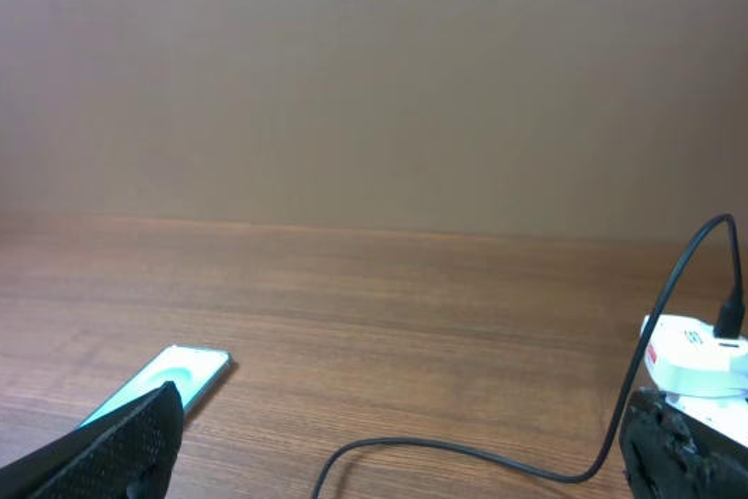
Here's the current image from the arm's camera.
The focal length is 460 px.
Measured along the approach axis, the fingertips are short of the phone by 237 millimetres.
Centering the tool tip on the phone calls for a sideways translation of 186 millimetres left.
